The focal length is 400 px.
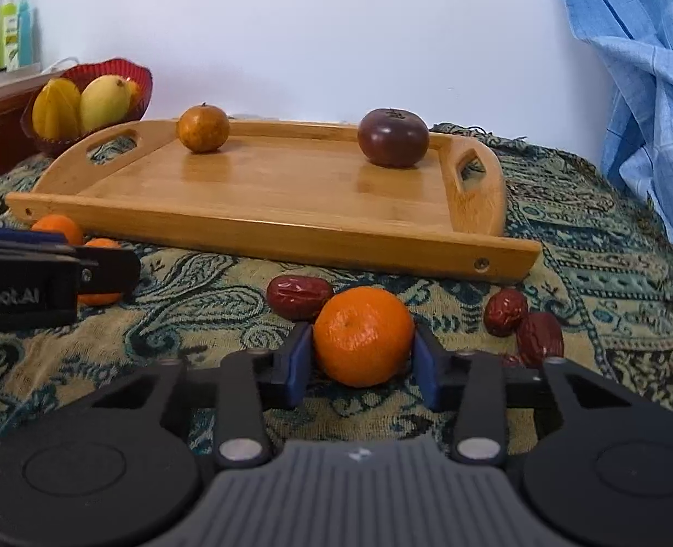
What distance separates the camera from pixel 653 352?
16.4 centimetres

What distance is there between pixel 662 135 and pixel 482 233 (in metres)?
0.360

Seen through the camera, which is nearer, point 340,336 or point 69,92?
point 340,336

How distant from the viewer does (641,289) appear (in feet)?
0.692

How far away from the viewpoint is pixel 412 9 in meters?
0.546

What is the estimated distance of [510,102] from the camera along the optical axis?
0.599 metres

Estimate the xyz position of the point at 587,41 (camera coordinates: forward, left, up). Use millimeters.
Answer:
(426, -353, 319)

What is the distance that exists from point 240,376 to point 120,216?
188 millimetres

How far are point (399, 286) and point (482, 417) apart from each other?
142 millimetres

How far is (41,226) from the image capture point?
0.197 meters

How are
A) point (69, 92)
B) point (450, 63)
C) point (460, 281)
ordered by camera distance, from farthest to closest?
point (450, 63)
point (69, 92)
point (460, 281)

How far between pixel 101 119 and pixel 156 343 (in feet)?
1.373

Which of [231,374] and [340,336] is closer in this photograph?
[231,374]

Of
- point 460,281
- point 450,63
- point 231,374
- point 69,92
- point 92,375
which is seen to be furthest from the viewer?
point 450,63

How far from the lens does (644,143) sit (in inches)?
20.53

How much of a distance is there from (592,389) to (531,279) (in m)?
0.155

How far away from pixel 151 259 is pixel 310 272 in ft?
0.312

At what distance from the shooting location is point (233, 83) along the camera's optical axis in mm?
649

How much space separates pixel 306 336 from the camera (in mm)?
130

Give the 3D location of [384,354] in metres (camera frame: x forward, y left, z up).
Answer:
(0.134, -0.016, -0.027)

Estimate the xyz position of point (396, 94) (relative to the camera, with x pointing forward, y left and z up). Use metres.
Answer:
(0.625, -0.097, 0.294)

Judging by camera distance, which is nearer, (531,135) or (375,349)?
(375,349)

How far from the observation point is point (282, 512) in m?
0.047
